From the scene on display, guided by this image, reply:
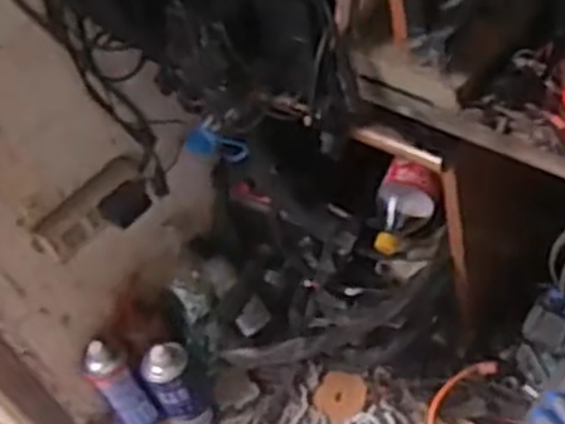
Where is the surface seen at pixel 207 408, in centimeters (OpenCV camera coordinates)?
(-10.6, 29.1, 133.6)

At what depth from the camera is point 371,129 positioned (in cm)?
102.1

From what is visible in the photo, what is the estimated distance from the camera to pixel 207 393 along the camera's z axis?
133.2cm

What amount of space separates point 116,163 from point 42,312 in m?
0.217

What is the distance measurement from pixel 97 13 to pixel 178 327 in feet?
1.523

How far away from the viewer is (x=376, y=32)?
964 mm

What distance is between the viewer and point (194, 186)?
134.4 centimetres

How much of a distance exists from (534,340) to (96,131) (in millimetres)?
632

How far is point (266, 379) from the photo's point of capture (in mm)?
1339

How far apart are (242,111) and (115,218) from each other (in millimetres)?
211

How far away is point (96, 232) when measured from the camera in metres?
1.200

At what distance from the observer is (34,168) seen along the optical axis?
1167 millimetres

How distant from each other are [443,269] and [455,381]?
17.8cm

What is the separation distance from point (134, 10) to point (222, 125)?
0.203 m

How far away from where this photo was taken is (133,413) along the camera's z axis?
1.344m

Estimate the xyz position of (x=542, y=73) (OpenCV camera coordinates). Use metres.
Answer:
(0.269, -0.145, 0.888)

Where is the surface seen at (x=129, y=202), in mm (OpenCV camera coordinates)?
(-188, -10, 1203)

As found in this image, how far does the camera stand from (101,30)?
1130mm
